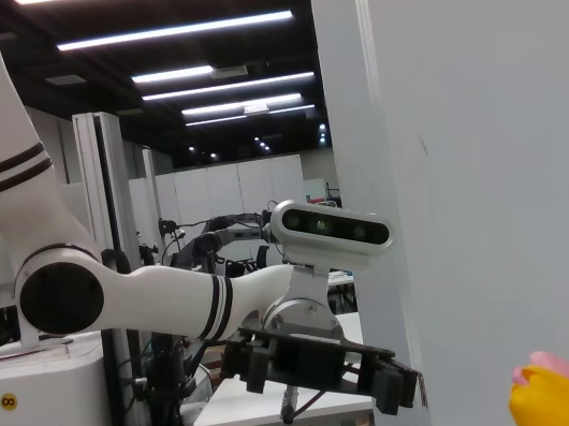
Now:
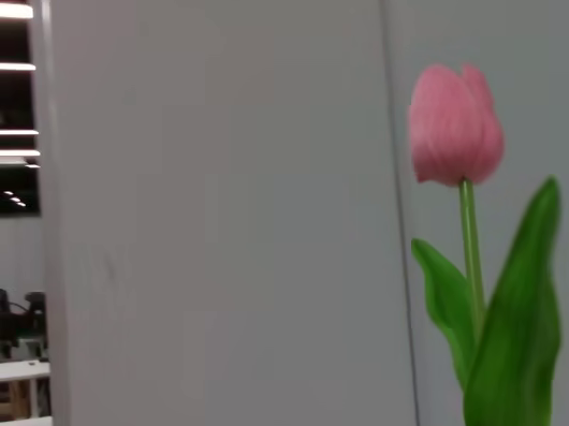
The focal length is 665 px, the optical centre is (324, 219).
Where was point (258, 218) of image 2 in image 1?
[550, 92]
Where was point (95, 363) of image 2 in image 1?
[421, 227]
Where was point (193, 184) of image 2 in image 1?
[489, 67]
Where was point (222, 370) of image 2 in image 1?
[528, 231]
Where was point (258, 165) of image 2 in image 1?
[547, 42]
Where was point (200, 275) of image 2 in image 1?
[501, 148]
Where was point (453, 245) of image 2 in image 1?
out of view
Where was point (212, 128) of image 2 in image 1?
[501, 13]
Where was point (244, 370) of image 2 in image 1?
[548, 231]
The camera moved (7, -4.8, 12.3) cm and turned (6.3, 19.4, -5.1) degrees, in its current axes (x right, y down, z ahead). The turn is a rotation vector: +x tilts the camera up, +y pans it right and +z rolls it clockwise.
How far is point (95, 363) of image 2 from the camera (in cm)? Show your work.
In image 1: (421, 227)
Lens distortion: small
With the camera's turn undone = (421, 227) rotated by (-6.3, -19.4, 5.1) degrees = (189, 300)
Shift in x = 189 - 95 = 94 px
Pixels from centre = 189 - 324 = -135 px
Depth = (focal length · move right - pixels from centre · move ahead) / shift = (665 · 7 - (-135) · 12.3) / 94 = (4655 - (-1660.5)) / 94 = 6315.5 / 94 = 67.2 cm
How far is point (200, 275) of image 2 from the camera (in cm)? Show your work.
In image 1: (501, 148)
Lens distortion: small
With the camera's turn undone = (501, 148) rotated by (-6.3, -19.4, 5.1) degrees = (274, 229)
Shift in x = 274 - 200 = 74 px
Pixels from centre = 274 - 324 = -50 px
Depth = (focal length · move right - pixels from centre · move ahead) / shift = (665 · 7 - (-50) · 12.3) / 74 = (4655 - (-615)) / 74 = 5270 / 74 = 71.2 cm
